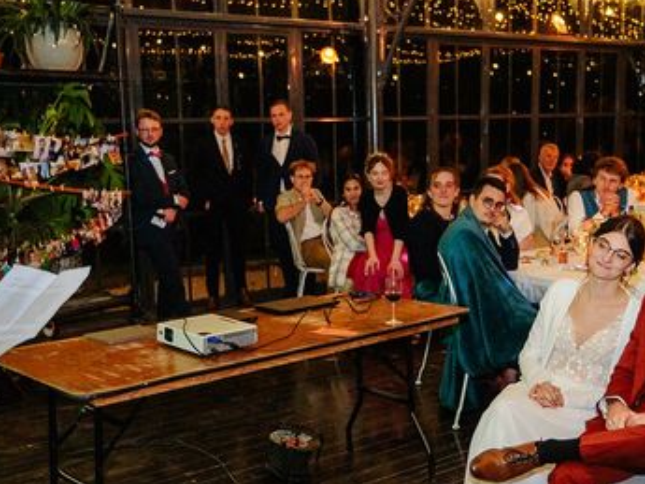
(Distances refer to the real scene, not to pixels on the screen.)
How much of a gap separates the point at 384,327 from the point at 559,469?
1.21 metres

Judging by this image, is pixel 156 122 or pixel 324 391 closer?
pixel 324 391

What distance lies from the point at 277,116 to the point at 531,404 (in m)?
4.92

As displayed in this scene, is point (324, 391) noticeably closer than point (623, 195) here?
Yes

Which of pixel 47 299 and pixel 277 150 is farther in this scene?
pixel 277 150

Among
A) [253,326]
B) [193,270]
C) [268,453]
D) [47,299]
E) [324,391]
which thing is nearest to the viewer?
[47,299]

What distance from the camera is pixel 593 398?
10.5ft

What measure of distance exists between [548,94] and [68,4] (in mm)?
6234

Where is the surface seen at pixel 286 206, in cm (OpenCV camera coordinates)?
(-25, -25, 685)

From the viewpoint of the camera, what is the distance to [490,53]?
10.1 meters

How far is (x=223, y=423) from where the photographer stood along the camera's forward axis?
5025mm

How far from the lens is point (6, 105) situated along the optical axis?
6.23m

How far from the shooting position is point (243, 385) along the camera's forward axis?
5.79 meters

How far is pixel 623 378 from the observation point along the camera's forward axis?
3024mm

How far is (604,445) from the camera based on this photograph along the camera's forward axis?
266 cm

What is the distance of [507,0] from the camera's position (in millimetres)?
10210

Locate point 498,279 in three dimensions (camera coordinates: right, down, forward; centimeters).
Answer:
(89, 19, 477)

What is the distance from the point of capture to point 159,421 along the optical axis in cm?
510

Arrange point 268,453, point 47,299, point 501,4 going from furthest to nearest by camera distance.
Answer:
point 501,4 → point 268,453 → point 47,299

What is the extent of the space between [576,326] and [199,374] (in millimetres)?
1316

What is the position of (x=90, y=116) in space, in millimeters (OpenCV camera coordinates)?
(-1498, -804, 6275)

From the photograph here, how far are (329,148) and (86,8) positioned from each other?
9.77 ft

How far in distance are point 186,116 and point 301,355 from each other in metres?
4.67
